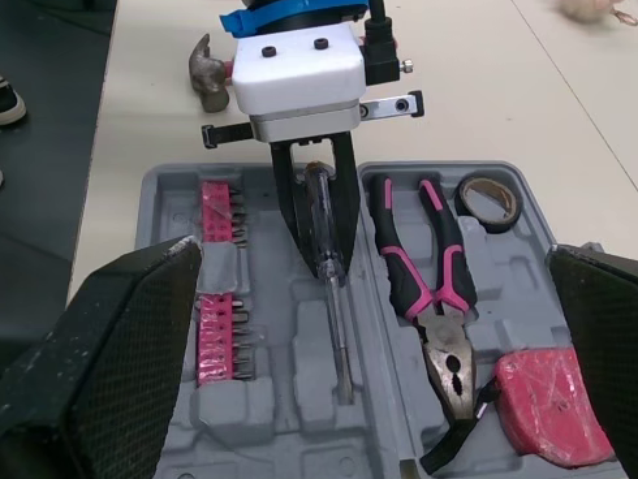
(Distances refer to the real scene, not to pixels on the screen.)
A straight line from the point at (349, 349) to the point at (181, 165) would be 15.4 cm long.
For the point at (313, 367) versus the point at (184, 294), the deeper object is the point at (313, 367).
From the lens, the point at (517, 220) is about 32.6 cm away.
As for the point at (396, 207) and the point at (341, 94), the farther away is the point at (396, 207).
